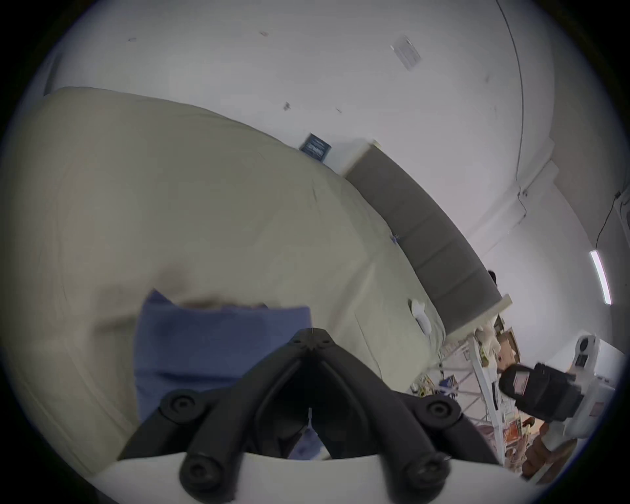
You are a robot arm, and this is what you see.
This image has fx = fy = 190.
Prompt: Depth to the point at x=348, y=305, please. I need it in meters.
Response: 0.390

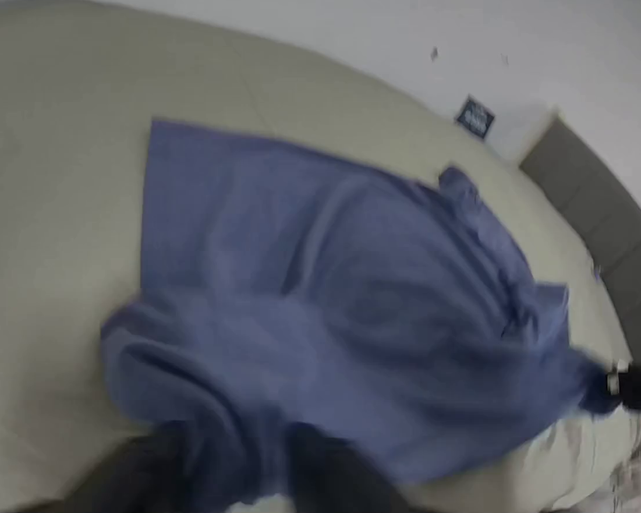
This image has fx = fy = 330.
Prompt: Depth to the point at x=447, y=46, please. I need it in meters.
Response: 1.017

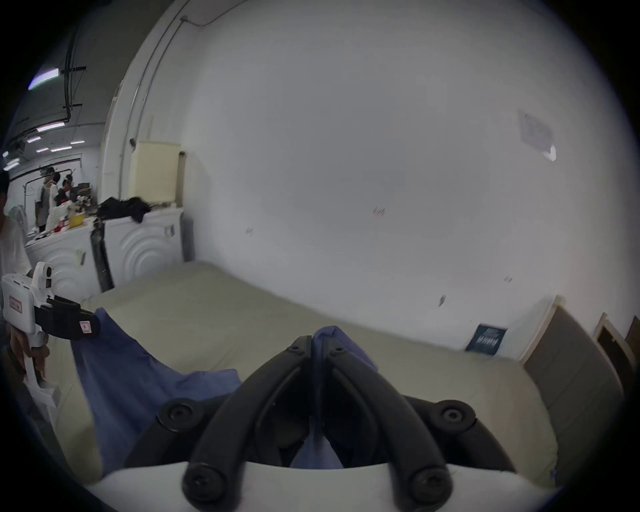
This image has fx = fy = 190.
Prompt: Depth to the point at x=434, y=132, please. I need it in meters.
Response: 0.523

